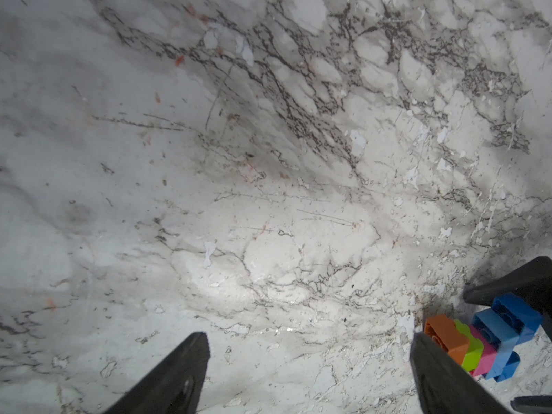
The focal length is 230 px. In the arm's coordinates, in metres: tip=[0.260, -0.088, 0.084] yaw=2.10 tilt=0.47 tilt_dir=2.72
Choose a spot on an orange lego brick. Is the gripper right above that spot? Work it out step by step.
Orange lego brick: at (439, 325)
Spot straight below the gripper: (265, 268)
Offset right in the image ~ 0.151 m
Offset up in the image ~ -0.069 m
Image right, in the arm's axes = (cos(yaw), sin(yaw)) = (cos(2.10), sin(2.10)) = (-0.505, 0.863)
Image up, in the arm's axes = (-sin(yaw), cos(yaw)) = (-0.863, -0.505)
Move = offset right * image right + offset up * image up = 0.151 * (-0.505, 0.863) + (-0.069) * (-0.863, -0.505) = (-0.017, 0.165) m
Target = tip + move = (0.260, -0.088) + (-0.017, 0.165) = (0.243, 0.077) m
Distance to move = sqrt((-0.017)**2 + 0.165**2) = 0.166 m
Lined up (within 0.02 m)? 0.166 >= 0.02, so no
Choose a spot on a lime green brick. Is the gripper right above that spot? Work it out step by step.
Lime green brick: at (476, 347)
Spot straight below the gripper: (265, 268)
Offset right in the image ~ 0.172 m
Offset up in the image ~ -0.082 m
Image right, in the arm's axes = (cos(yaw), sin(yaw)) = (cos(2.10), sin(2.10)) = (-0.505, 0.863)
Image up, in the arm's axes = (-sin(yaw), cos(yaw)) = (-0.863, -0.505)
Move = offset right * image right + offset up * image up = 0.172 * (-0.505, 0.863) + (-0.082) * (-0.863, -0.505) = (-0.016, 0.190) m
Target = tip + move = (0.260, -0.088) + (-0.016, 0.190) = (0.244, 0.102) m
Distance to move = sqrt((-0.016)**2 + 0.190**2) = 0.191 m
Lined up (within 0.02 m)? 0.191 >= 0.02, so no
